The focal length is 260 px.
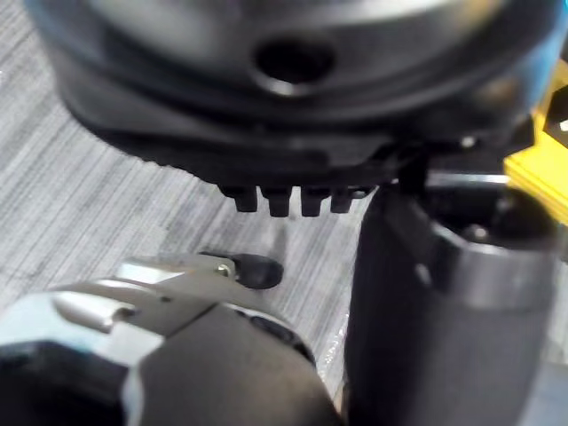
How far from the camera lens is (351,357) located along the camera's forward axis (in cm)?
6.4

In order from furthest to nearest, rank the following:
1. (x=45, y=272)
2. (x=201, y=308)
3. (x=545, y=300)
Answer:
(x=45, y=272) > (x=201, y=308) > (x=545, y=300)

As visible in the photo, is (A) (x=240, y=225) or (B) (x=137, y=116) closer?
(B) (x=137, y=116)

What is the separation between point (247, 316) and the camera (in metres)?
0.09

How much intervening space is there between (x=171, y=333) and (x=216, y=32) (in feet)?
0.20

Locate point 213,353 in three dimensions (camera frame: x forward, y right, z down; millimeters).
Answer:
(62, -19, 29)

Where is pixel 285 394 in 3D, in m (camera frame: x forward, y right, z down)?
(0.068, -0.003, 0.042)

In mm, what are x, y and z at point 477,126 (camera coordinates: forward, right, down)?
(49, 34, -19)

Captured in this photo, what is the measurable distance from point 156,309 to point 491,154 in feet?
0.27

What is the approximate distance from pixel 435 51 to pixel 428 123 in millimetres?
12

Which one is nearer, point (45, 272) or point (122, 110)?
point (122, 110)

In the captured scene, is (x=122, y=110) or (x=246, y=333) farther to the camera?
(x=246, y=333)

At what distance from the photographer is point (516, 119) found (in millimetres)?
47

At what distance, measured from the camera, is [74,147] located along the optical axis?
20.33 inches

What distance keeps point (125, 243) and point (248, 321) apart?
20.93 inches

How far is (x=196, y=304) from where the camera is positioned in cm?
7.9

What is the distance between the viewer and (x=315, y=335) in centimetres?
55.2

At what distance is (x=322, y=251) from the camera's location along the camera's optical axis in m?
0.57

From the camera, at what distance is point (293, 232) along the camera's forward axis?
564mm

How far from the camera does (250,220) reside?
551 millimetres

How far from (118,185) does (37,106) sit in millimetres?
223

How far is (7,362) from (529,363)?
0.09 meters

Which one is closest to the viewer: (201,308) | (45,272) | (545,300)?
(545,300)
